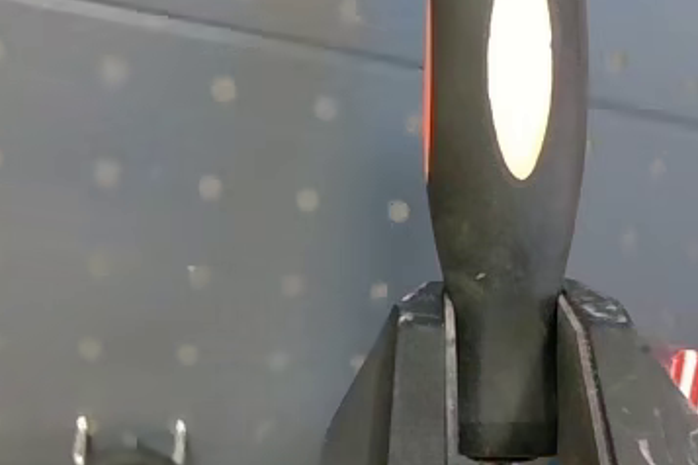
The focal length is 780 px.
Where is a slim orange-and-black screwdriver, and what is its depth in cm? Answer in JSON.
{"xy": [501, 169], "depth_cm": 11.0}
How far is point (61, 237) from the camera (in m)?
0.189
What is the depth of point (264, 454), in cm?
23.3
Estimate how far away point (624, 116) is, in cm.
21.7
